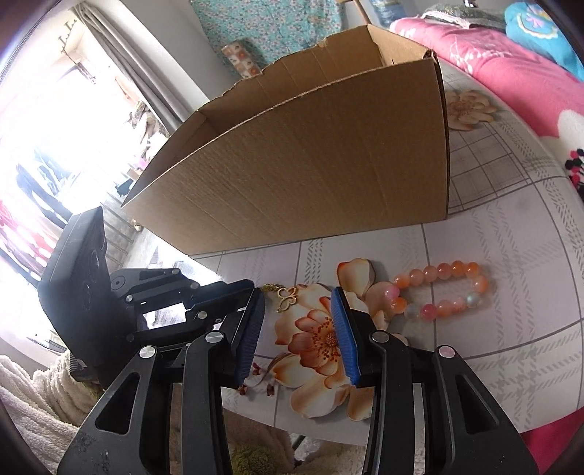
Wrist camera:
Comparing the surface at (424,299) with the surface at (212,206), the object at greater depth is the surface at (212,206).
Comparing the surface at (271,220) with the surface at (412,176), the object at greater depth is the surface at (271,220).
Comparing the surface at (482,215) with the surface at (129,155), the object at greater depth is the surface at (129,155).
